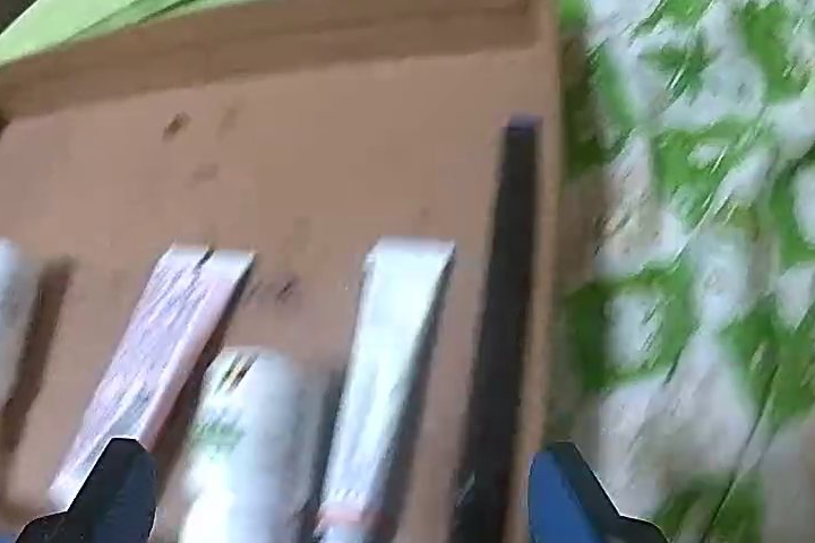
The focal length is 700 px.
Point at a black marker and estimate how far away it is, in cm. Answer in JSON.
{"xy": [502, 362], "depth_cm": 19.2}
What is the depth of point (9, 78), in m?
0.321
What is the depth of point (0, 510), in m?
0.214
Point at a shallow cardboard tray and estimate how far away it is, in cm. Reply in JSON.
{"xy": [236, 23], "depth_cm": 26.9}
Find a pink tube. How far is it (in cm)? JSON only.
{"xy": [168, 362], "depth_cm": 22.2}
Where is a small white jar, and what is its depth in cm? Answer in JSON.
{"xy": [247, 453], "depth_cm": 17.6}
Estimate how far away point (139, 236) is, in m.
0.266
